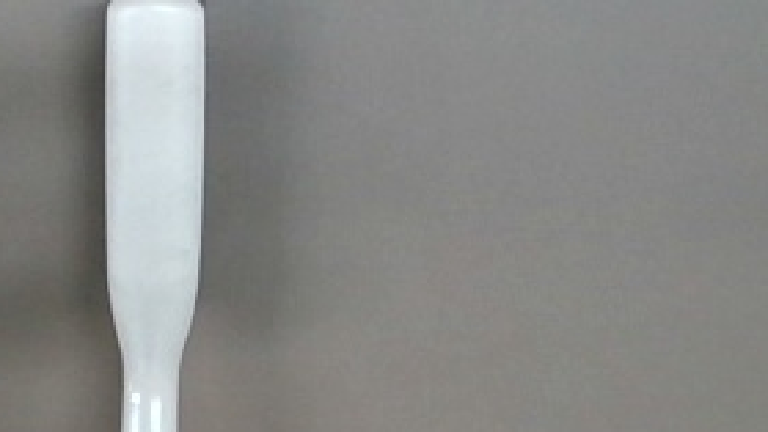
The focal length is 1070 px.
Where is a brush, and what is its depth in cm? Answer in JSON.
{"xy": [158, 6], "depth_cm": 41.5}
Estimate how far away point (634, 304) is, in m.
0.498
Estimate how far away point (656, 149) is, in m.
0.481
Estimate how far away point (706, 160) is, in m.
0.481
